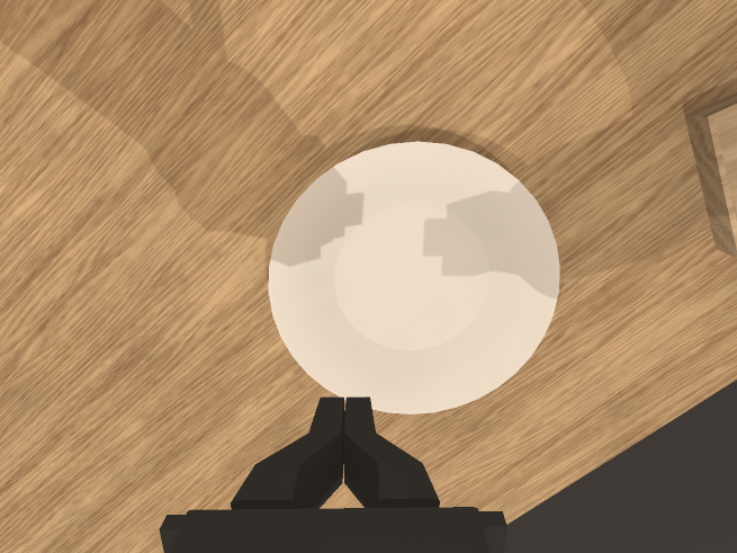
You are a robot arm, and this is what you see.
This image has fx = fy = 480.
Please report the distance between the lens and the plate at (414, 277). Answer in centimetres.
31.1
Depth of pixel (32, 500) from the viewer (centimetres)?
38.4
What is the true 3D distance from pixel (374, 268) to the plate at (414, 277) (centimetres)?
2.7
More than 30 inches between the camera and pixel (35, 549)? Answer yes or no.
no
